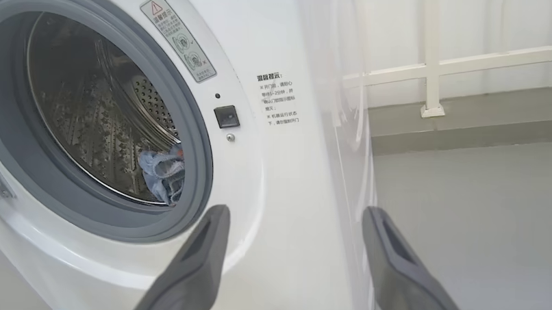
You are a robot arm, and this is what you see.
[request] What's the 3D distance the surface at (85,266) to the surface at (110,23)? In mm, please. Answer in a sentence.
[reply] The real-world distance between the surface at (85,266) and the surface at (110,23) is approximately 381 millimeters.
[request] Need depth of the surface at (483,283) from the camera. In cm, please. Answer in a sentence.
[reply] Looking through the camera, the surface at (483,283) is about 58.2 centimeters away.
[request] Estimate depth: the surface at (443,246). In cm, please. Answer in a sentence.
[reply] Along the camera's viewing axis, the surface at (443,246) is 68.2 centimeters out.
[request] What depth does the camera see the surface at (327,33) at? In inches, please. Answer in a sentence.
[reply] In this image, the depth of the surface at (327,33) is roughly 12.5 inches.
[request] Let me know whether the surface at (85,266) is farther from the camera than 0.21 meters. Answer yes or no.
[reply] yes
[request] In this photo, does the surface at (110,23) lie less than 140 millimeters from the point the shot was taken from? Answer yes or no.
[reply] no
